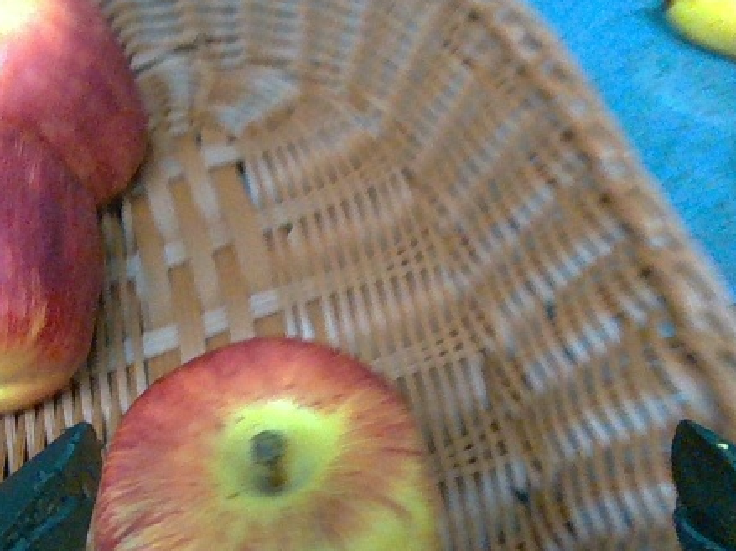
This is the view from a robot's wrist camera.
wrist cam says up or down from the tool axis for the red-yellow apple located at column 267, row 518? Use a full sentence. For pointing at the red-yellow apple located at column 267, row 518, the required shift in the wrist image is down.
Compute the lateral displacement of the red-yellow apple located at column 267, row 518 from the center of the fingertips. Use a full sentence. The arm's lateral step to align the jaws with the red-yellow apple located at column 267, row 518 is 0.7 in left.
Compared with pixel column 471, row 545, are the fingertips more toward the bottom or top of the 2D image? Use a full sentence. The fingertips are nearer the top of the 2D image than pixel column 471, row 545.
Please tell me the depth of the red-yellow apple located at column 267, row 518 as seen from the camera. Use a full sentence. Looking through the camera, the red-yellow apple located at column 267, row 518 is about 4.7 in away.
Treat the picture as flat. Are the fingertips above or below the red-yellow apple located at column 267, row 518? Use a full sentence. The fingertips appear above the red-yellow apple located at column 267, row 518 in the picture.
